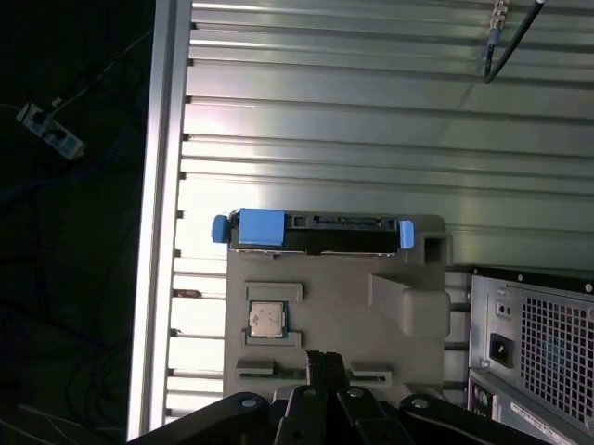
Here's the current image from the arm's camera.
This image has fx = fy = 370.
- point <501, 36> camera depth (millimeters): 384
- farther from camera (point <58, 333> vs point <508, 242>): point <58, 333>
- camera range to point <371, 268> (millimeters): 366
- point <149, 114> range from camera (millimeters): 374
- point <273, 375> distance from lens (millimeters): 356
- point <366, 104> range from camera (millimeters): 380
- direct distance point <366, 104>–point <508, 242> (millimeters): 205
